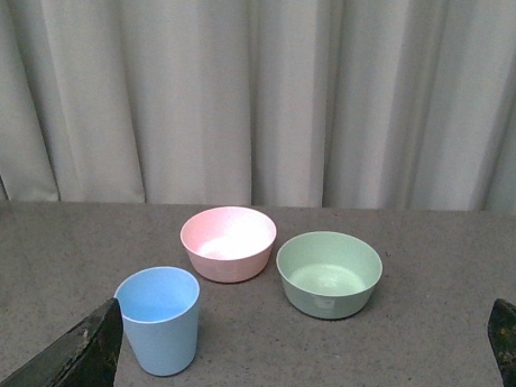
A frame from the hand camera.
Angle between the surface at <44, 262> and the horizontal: 0°
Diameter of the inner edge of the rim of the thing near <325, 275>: 4.3 inches
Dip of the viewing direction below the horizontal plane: 28°
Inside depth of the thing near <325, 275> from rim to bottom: 1.7 inches
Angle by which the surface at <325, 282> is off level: 8°
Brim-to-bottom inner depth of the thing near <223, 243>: 1.7 inches
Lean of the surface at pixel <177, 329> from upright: 7°
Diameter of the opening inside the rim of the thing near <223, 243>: 4.4 inches
